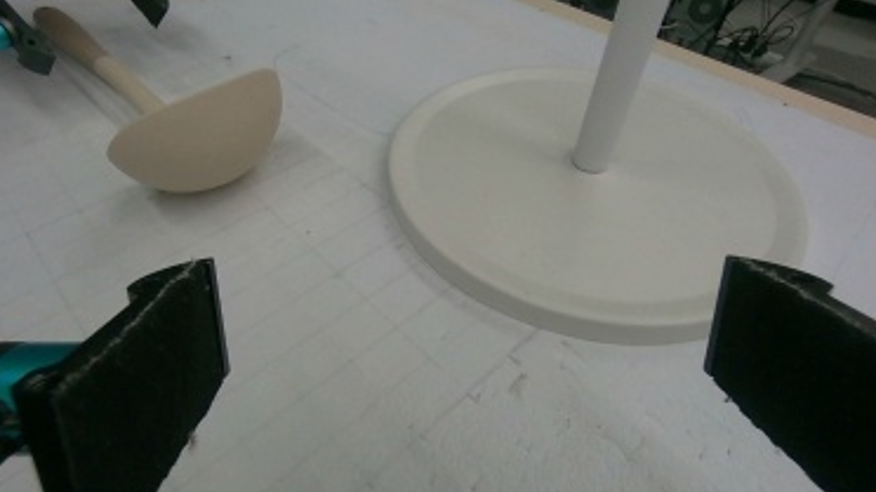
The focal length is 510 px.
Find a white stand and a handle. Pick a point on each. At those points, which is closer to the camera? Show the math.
White stand: at (580, 250), depth: about 22.5 cm
Handle: at (64, 31), depth: about 35.7 cm
Compare the depths: 22.5 < 35.7
Closer to the camera: white stand
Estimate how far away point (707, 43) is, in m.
1.493
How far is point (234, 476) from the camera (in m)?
0.165
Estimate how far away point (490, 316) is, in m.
0.212
